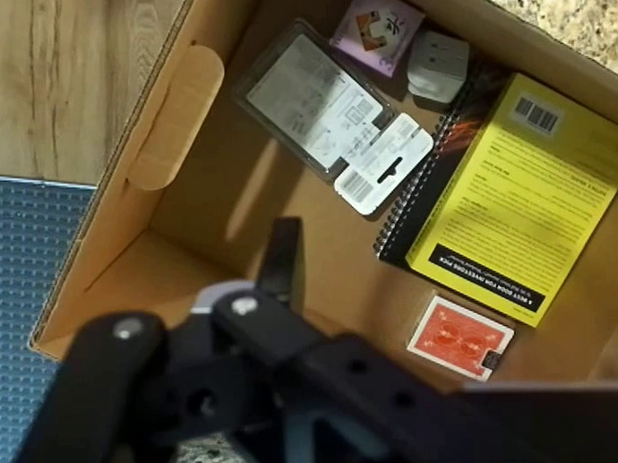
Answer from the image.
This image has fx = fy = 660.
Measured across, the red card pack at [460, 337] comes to 93 mm.
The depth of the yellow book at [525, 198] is 619 mm.
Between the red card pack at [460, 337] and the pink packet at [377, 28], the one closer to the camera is the pink packet.
